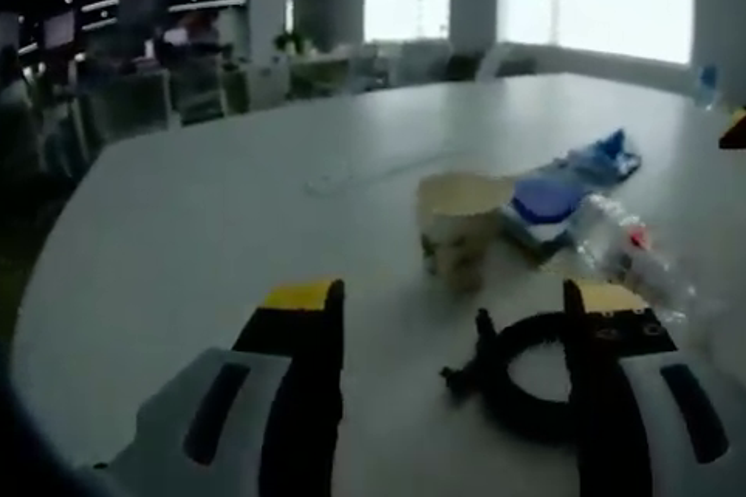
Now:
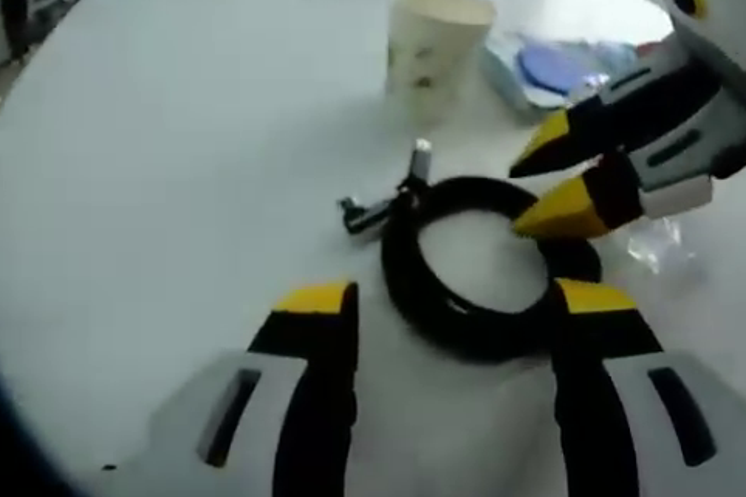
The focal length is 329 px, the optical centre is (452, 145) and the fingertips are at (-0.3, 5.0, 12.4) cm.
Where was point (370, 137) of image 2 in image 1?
[433, 315]
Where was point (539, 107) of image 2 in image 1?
[548, 243]
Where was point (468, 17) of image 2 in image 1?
[488, 204]
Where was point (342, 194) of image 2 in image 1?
[440, 367]
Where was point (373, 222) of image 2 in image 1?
[470, 378]
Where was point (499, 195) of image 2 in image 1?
[556, 323]
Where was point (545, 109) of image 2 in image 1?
[553, 242]
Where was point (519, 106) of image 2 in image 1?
[533, 248]
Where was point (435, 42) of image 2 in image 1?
[466, 230]
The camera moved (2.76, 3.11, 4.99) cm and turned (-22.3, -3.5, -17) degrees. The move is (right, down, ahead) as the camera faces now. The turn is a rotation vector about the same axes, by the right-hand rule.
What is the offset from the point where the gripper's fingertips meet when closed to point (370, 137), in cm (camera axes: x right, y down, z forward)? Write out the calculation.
Same point in image 1: (433, 315)
Lens distortion: too large to triangulate
Depth ≈ 20.0 cm
Right of the camera = (x - centre x) × depth / focal length = (370 - 452) × 20.0 / 329 = -5.0 cm
Down from the camera = (y - centre y) × depth / focal length = (137 - 145) × 20.0 / 329 = -0.5 cm
Offset = (right, down, depth) - fingertips = (-5.0, -0.5, 20.0) - (-0.3, 5.0, 12.4) = (-4.7, -5.5, 7.6) cm
Between the fingers? no
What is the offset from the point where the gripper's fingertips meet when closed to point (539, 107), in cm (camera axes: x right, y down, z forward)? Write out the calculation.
Same point in image 1: (548, 243)
Lens distortion: too large to triangulate
Depth ≈ 25.0 cm
Right of the camera ≈ 6.8 cm
Down from the camera ≈ -3.0 cm
Offset = (right, down, depth) - fingertips = (6.8, -3.0, 25.0) - (-0.3, 5.0, 12.4) = (7.1, -8.0, 12.6) cm
Between the fingers? no
